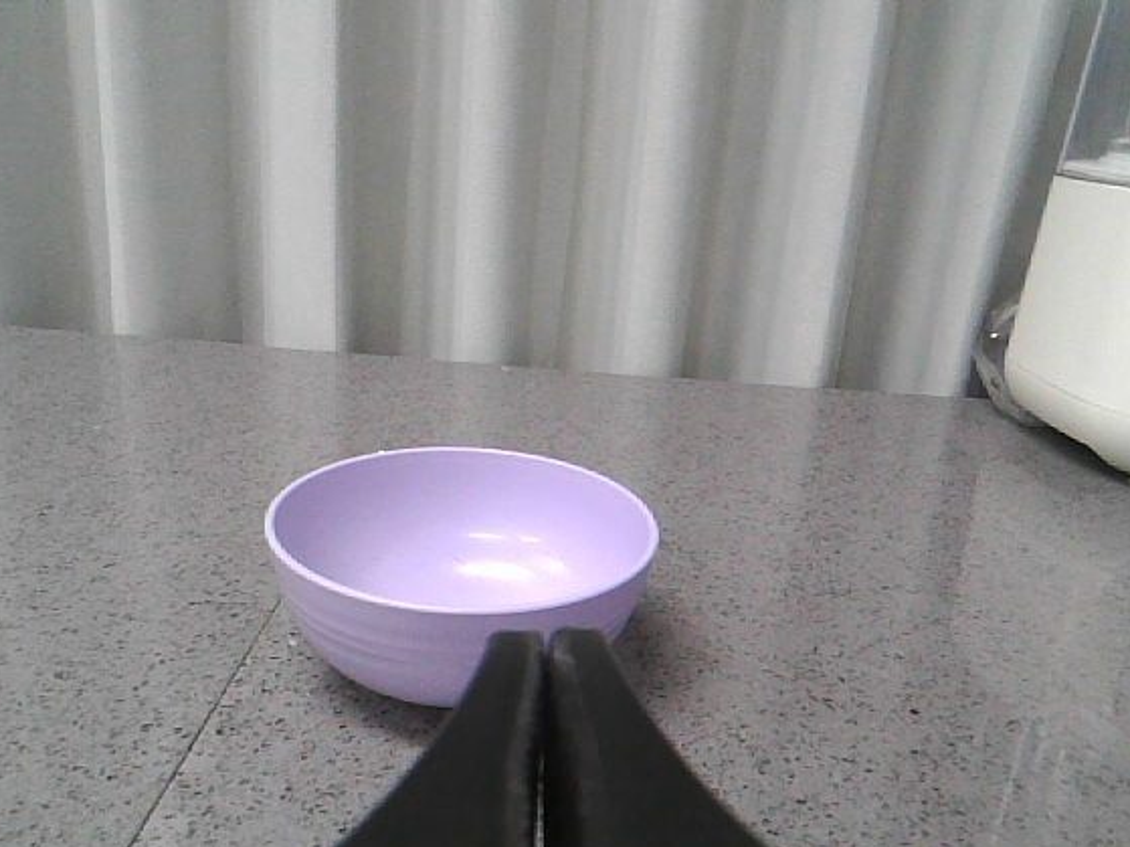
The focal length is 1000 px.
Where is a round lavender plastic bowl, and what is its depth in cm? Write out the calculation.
Location: (413, 554)
Edge pixels: (297, 623), (624, 488)
Size in pixels = √((624 - 297)² + (623 - 488)²) = 354 px
Real size ≈ 13.0 cm
Depth = focal length × real size / size in pixels = 1000 × 13.0 / 354 = 36.7 cm
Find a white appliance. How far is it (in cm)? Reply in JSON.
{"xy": [1100, 362], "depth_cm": 58.7}
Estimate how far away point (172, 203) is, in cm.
75.5
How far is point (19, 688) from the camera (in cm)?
33.9
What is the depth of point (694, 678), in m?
0.37
